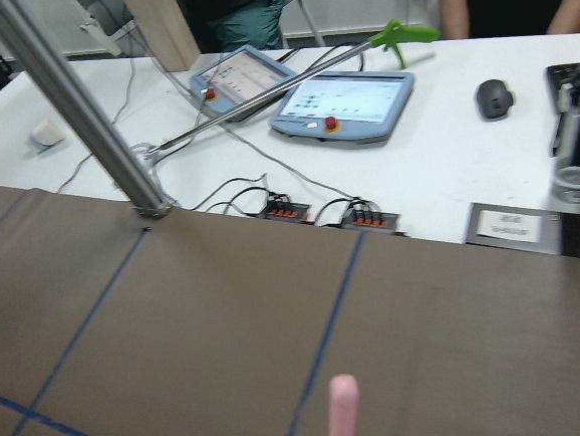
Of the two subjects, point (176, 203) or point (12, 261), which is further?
point (176, 203)

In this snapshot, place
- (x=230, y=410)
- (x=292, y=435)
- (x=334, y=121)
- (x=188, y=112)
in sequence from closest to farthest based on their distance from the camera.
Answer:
(x=292, y=435)
(x=230, y=410)
(x=334, y=121)
(x=188, y=112)

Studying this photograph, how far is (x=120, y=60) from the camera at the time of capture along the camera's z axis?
1.64 m

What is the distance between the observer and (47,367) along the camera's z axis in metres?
0.72

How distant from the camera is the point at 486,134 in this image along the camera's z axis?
913 millimetres

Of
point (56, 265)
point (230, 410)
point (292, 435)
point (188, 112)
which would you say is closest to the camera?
point (292, 435)

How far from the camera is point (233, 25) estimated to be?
1.60 metres

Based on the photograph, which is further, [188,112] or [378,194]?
[188,112]

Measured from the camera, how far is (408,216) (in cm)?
83.4

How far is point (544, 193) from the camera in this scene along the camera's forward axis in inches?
30.81

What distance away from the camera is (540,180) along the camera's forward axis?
2.636ft

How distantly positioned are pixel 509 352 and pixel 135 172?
2.048 feet

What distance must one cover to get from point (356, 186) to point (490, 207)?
277mm

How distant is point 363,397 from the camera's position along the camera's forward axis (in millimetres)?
552

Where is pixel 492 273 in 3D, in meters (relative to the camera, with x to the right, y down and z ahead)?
(0.267, 0.074, 0.607)

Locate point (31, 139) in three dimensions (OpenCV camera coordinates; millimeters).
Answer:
(-745, -227, 1356)

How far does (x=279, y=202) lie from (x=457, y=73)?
1.736 feet

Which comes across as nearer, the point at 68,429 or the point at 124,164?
the point at 68,429

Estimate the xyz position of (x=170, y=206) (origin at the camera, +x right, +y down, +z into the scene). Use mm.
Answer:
(-223, -21, 868)

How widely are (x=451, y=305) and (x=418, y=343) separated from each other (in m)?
0.07

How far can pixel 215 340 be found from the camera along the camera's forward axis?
0.67 m

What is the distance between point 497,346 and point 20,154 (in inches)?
55.58

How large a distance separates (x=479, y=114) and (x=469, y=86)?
0.327 ft
